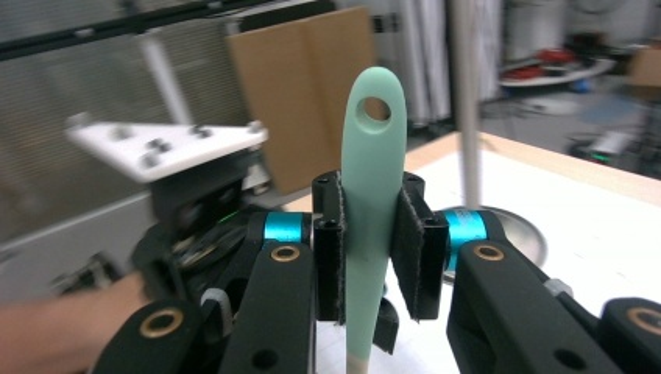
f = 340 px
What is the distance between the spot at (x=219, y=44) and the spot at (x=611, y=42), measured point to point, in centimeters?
311.9 centimeters
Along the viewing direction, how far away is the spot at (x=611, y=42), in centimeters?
278.8 centimeters
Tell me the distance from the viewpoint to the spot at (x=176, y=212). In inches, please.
7.1 inches
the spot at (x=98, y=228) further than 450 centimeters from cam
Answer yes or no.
no
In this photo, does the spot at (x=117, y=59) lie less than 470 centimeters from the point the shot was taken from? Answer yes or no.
yes
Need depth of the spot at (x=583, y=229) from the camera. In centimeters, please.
37.9 centimeters
